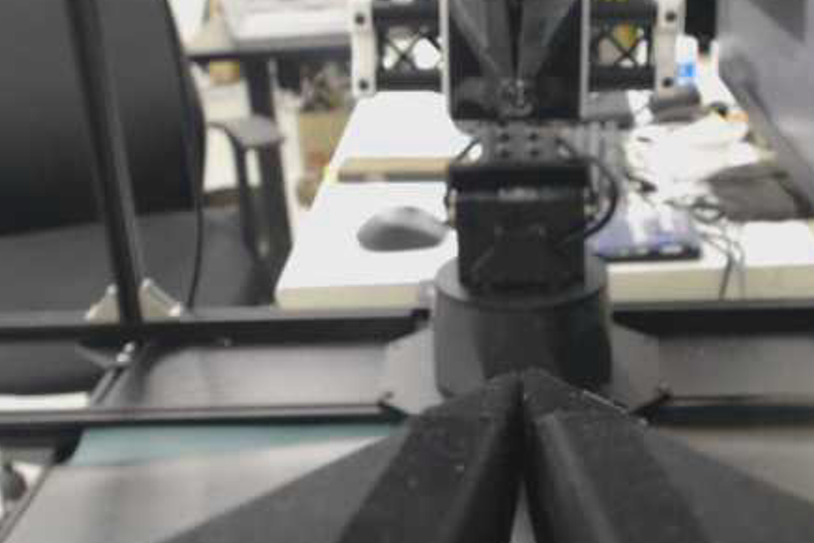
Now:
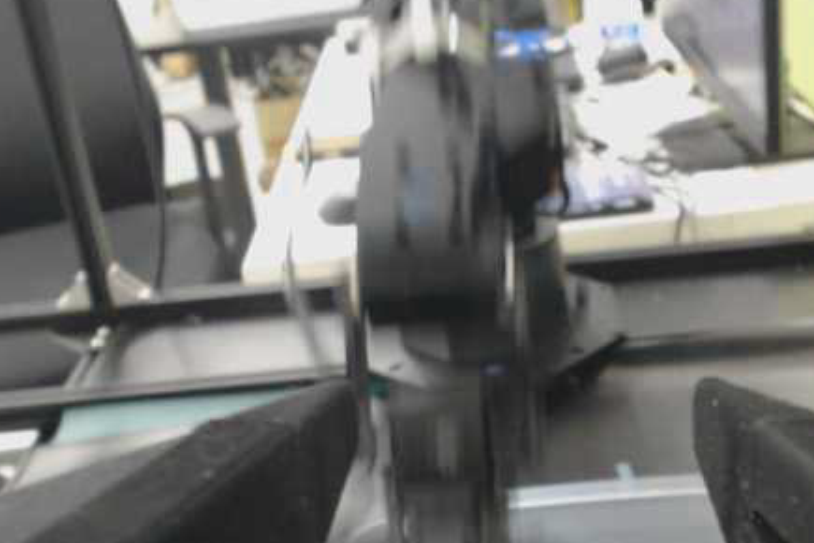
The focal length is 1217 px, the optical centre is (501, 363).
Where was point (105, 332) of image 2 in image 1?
[132, 348]
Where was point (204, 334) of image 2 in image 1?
[234, 358]
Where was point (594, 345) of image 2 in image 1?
[637, 401]
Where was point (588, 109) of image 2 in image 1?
[638, 149]
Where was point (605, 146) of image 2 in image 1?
[653, 188]
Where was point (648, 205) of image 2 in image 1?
[695, 253]
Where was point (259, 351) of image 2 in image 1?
[289, 380]
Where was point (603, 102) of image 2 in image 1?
[653, 142]
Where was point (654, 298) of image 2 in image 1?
[700, 355]
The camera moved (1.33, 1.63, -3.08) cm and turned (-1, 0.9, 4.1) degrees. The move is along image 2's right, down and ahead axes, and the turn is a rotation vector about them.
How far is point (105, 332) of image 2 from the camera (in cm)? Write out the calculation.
Match in image 1: (132, 348)
Lens distortion: small
With the camera's turn undone = (132, 348) rotated by (1, -0.9, -4.1) degrees = (110, 354)
Shift in y = 354 - 332 = 22 px
Pixels from centre = 354 - 363 = -9 px
Depth = (focal length · move down - pixels from centre · move ahead) / shift = (1217 · 1.63 - (-9) · (-3.08)) / 22 = (1983.71 - 27.72) / 22 = 1955.99 / 22 = 88.9 cm
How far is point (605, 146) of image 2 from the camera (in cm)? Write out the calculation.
Match in image 1: (653, 188)
Lens distortion: small
With the camera's turn undone = (653, 188) rotated by (1, -0.9, -4.1) degrees = (620, 157)
Shift in x = 620 - 605 = 15 px
Pixels from centre = 620 - 501 = 119 px
Depth = (focal length · move right - pixels from centre · move ahead) / shift = (1217 · 1.33 - 119 · (-3.08)) / 15 = (1618.61 - (-366.52)) / 15 = 1985.13 / 15 = 132.3 cm
